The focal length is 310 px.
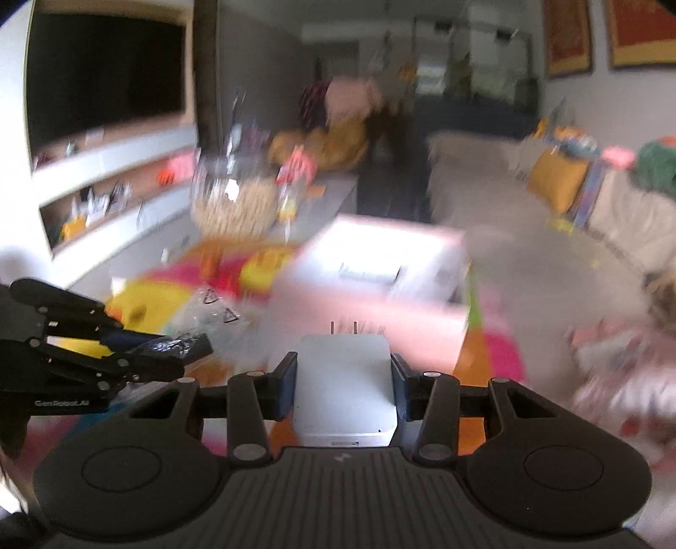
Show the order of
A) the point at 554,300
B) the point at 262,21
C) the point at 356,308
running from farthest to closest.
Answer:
the point at 262,21 > the point at 554,300 > the point at 356,308

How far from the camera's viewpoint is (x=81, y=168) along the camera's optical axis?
144.4cm

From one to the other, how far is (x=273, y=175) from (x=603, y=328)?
92.0 centimetres

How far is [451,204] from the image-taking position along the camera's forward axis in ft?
3.750

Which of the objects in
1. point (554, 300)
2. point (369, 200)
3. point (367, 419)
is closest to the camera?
point (367, 419)

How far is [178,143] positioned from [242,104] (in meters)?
1.245

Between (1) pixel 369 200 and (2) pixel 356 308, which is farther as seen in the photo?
(1) pixel 369 200

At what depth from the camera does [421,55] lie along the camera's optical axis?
2000 millimetres

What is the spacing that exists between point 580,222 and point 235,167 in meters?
1.291

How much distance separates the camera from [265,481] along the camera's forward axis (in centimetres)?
4.6

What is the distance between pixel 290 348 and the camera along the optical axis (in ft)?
1.078

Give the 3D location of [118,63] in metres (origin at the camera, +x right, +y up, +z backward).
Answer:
(-1.674, 1.647, -1.453)

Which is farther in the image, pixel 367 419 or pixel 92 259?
pixel 92 259

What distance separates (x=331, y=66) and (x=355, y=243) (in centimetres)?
439.2

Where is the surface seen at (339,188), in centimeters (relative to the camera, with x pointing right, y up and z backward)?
(-1.4, 44.1, -140.5)

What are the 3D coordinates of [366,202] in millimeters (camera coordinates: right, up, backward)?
(181, 636, -2384)

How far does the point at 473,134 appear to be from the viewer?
1.950m

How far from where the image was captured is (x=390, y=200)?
86.64 inches

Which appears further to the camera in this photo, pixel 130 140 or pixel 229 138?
pixel 229 138

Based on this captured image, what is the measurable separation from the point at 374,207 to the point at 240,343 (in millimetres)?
2089

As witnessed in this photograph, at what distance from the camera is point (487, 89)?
199.8cm

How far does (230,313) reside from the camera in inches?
15.00

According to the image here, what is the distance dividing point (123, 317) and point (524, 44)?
3061 millimetres
